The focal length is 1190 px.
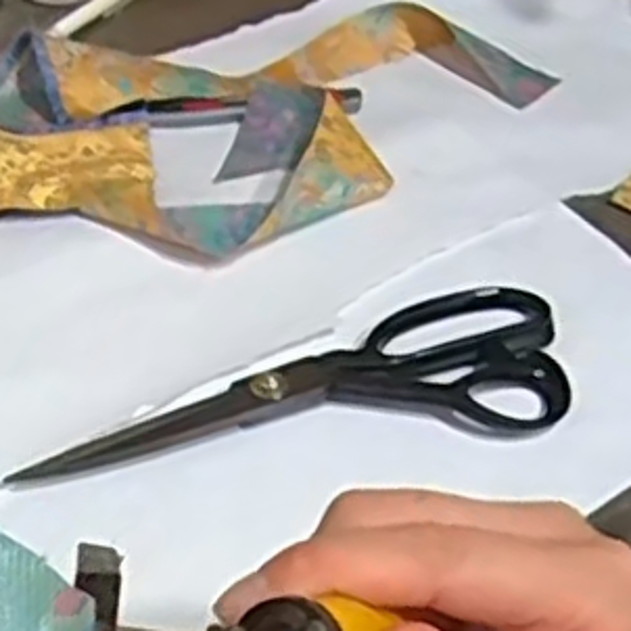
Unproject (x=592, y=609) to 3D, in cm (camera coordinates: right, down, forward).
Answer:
(5.7, 6.1, 25.3)

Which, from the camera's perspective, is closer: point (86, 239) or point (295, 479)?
point (295, 479)

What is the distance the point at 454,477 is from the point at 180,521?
0.12 m

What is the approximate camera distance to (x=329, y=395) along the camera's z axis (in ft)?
1.65

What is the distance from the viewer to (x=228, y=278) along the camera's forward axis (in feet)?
1.83

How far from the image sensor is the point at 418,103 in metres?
0.66

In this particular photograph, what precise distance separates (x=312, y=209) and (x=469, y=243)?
7.6 cm

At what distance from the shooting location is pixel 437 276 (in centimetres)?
56.8

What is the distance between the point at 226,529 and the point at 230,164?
0.742 feet

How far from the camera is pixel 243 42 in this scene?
70.5 cm

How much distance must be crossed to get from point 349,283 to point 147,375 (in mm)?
105

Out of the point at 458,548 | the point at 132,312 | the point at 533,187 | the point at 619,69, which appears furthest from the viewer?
the point at 619,69

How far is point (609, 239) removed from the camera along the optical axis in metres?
0.59

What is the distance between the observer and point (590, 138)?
65.6cm

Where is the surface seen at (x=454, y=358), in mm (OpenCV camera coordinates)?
(59, 19, 525)

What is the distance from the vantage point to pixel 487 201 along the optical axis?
61.8cm

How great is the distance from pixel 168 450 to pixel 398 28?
317 millimetres

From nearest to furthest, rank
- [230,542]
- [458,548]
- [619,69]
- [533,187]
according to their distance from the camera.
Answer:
[458,548] < [230,542] < [533,187] < [619,69]

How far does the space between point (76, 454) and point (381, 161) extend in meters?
0.23

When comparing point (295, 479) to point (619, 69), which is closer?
point (295, 479)

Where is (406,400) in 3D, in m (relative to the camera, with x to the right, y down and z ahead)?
(0.037, 0.035, 0.504)

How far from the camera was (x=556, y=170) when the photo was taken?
634 millimetres

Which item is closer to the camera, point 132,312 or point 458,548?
point 458,548
